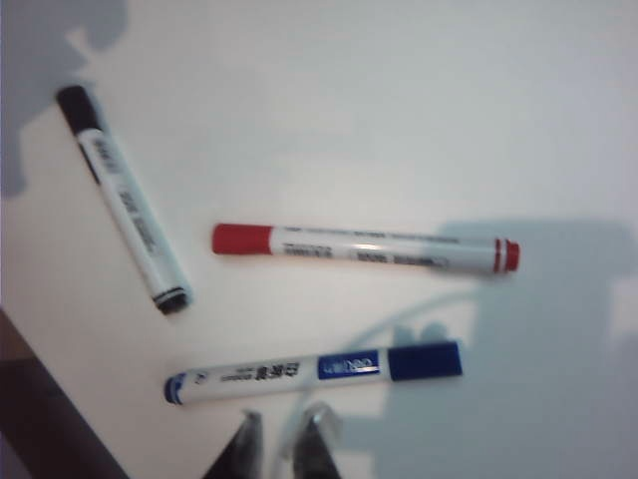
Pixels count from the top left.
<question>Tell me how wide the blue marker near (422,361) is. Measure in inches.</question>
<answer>0.6 inches</answer>
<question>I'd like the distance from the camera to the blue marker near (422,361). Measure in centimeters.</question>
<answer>20.2 centimeters</answer>
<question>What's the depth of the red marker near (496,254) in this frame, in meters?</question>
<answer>0.198 meters</answer>
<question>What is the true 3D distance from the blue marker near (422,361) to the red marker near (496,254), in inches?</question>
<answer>2.3 inches</answer>
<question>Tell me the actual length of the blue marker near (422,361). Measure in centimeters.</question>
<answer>14.3 centimeters</answer>
